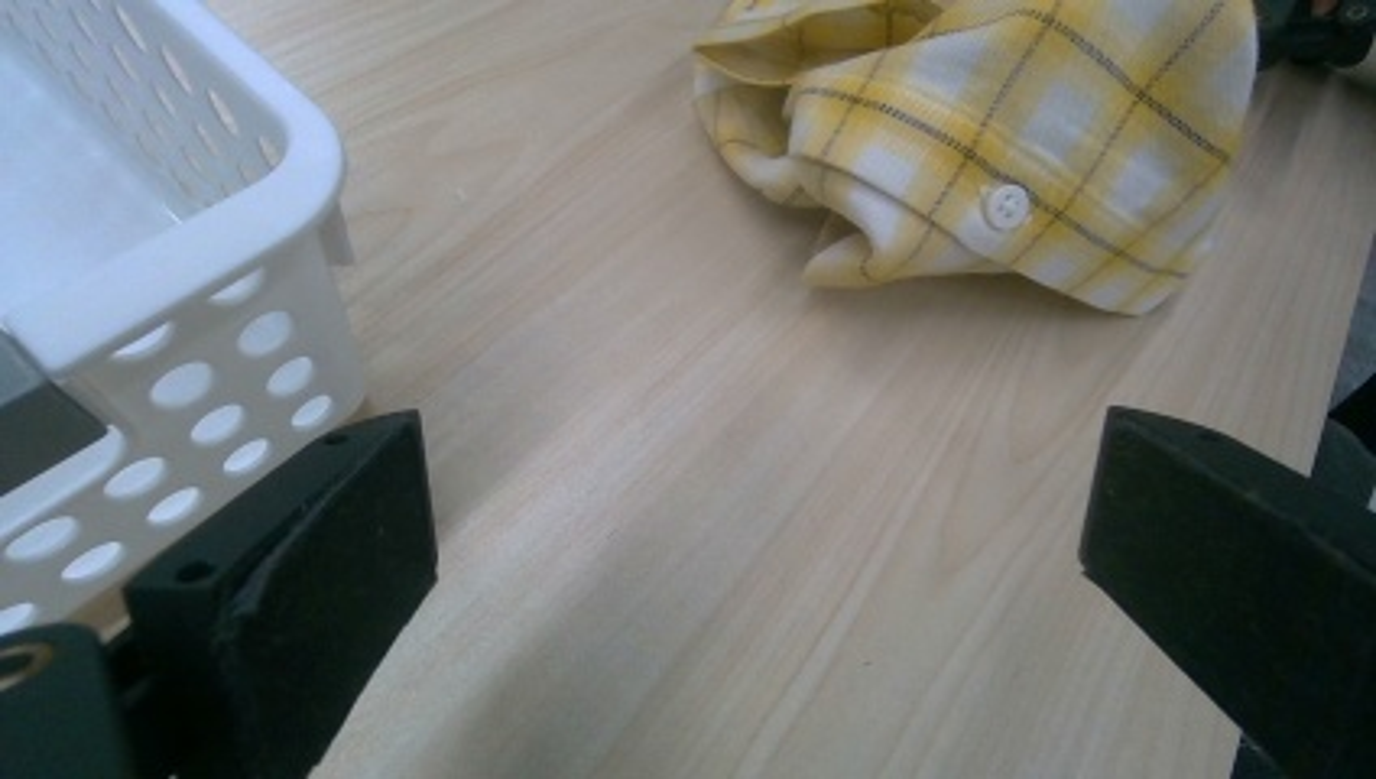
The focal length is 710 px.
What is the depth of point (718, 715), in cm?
14.0
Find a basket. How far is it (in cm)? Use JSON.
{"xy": [173, 238], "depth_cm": 8.8}
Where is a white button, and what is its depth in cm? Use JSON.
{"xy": [1004, 199], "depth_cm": 16.2}
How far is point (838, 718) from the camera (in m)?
0.14
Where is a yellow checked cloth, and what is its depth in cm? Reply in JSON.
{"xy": [1004, 134], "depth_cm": 15.7}
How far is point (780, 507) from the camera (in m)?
0.17
